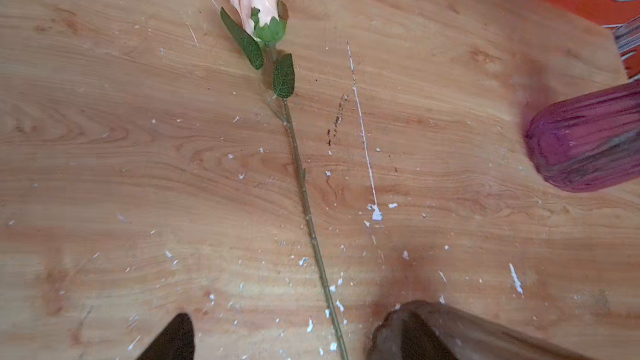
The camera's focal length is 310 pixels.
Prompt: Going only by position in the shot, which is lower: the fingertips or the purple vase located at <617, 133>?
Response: The fingertips

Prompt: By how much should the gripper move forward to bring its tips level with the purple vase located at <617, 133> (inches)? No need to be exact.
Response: 9 in

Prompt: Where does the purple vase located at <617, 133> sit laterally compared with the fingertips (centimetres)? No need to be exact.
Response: Right: 33 cm

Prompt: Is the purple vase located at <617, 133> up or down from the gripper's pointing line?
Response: Down

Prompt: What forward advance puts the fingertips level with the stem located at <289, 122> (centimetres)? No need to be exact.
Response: 20 cm

